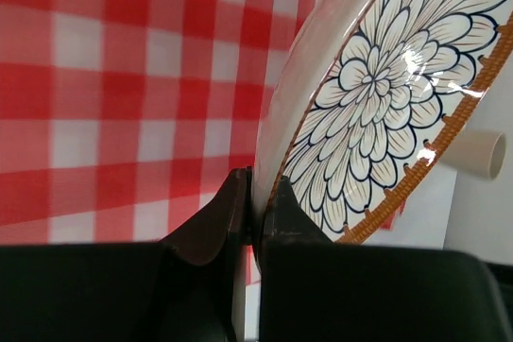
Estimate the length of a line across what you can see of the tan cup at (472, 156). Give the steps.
Actual size ≈ 6.8 cm
Endpoints: (467, 173), (481, 130)
Size in pixels = √((481 − 467)² + (173 − 130)²) = 45 px
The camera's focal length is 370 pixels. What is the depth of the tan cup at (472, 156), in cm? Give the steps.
Depth = focal length × actual size ÷ size in pixels = 370 × 6.8 ÷ 45 = 55.9 cm
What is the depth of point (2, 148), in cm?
21.1
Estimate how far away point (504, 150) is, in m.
0.575
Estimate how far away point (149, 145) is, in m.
0.275
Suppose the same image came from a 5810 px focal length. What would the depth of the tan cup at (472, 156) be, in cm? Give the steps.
Depth = focal length × actual size ÷ size in pixels = 5810 × 6.8 ÷ 45 = 878.0 cm
